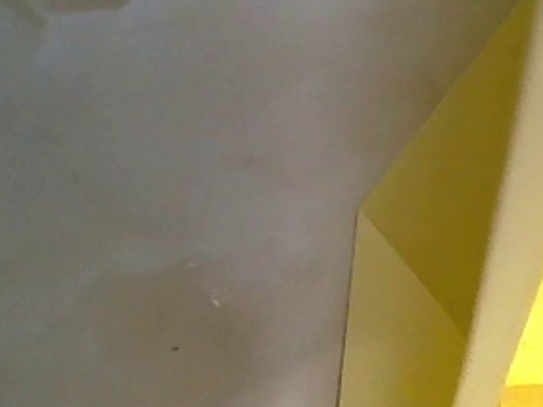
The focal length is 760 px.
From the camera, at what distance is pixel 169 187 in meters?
0.088

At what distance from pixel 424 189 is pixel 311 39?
0.029m

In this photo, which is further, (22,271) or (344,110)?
(344,110)

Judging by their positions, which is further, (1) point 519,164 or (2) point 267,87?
(1) point 519,164

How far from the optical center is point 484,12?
11.3cm

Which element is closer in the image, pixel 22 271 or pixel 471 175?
pixel 22 271

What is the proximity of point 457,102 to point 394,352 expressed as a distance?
39 millimetres

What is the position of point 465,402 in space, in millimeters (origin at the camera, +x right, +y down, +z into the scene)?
(29, 29, 109)

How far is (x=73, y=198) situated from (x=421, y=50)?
0.175 feet

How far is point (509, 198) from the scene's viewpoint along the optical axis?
0.366ft

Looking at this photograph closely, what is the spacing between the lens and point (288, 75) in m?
0.094

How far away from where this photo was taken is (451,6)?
0.357 ft

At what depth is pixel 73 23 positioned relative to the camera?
0.077m

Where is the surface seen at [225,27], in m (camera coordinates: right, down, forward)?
(-0.005, -0.020, 0.087)

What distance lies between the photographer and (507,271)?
0.113 metres

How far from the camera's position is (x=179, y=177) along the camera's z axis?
0.088 meters

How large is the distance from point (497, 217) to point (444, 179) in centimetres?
1.0

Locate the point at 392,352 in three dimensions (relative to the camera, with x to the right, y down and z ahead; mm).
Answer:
(18, 22, 110)

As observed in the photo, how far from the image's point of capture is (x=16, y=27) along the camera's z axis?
74mm

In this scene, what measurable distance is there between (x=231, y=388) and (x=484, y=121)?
0.176 ft
